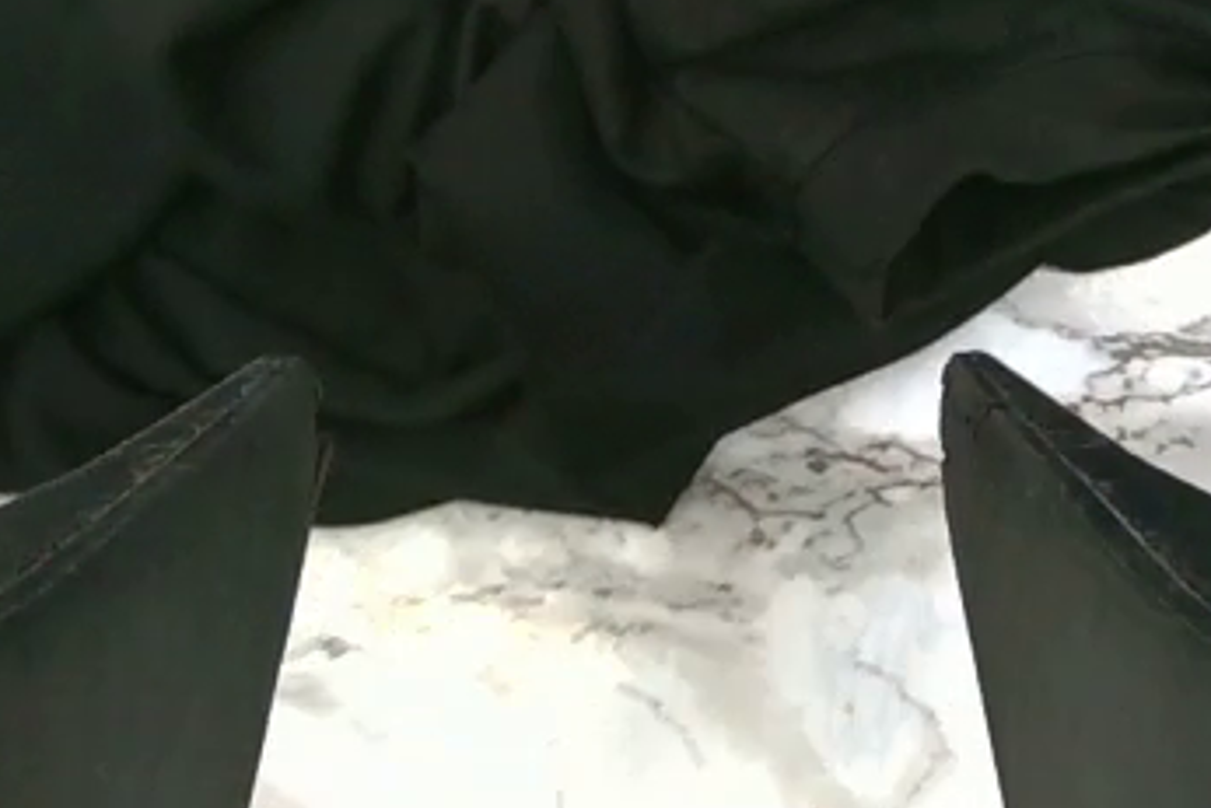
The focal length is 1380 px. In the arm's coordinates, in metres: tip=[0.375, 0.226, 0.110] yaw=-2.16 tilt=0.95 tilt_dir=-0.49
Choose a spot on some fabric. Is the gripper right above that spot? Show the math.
Fabric: pixel (764, 1)
Spot straight below the gripper: (684, 371)
Error right in the picture ≈ 0.014 m
Error up in the picture ≈ 0.050 m
Picture right, in the arm's axes = (cos(yaw), sin(yaw)) = (cos(-2.16), sin(-2.16)) = (-0.556, -0.831)
Picture up, in the arm's axes = (-sin(yaw), cos(yaw)) = (0.831, -0.556)
Move = error right × picture right + error up × picture up = 0.014 × (-0.556, -0.831) + 0.050 × (0.831, -0.556) = (0.034, -0.039) m
New position = tip + move = (0.375, 0.226) + (0.034, -0.039) = (0.409, 0.187) m
Distance to move = √(0.034² + (-0.039)²) = 0.052 m
Lined up (within 0.02 m)? 0.052 ≥ 0.02, so no
